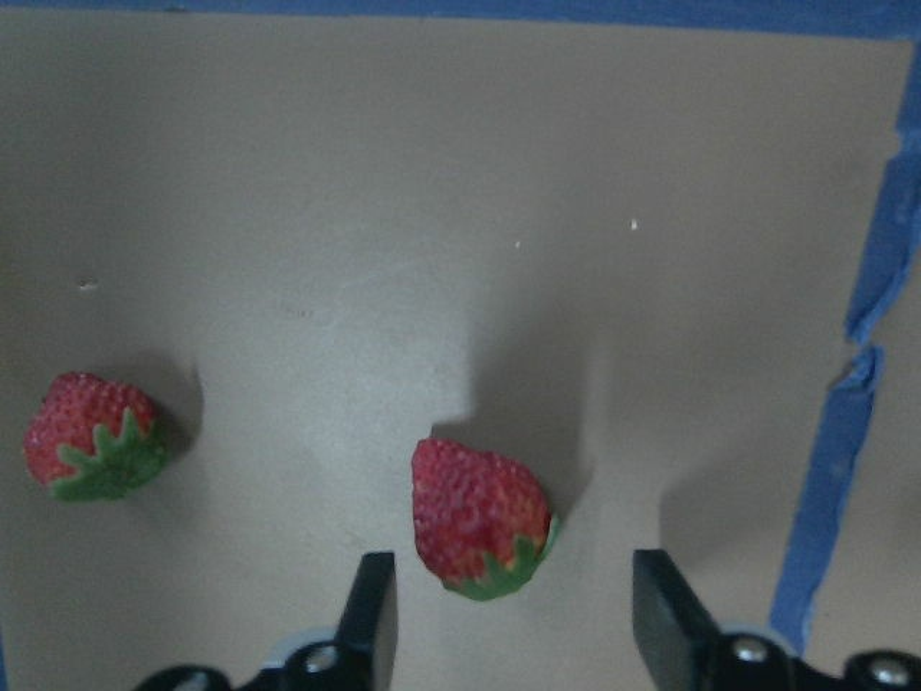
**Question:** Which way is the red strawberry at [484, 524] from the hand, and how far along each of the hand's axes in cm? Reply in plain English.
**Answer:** For the jaws to reach the red strawberry at [484, 524], they need to travel 0.7 cm to the left, 2.0 cm up and 1.1 cm back.

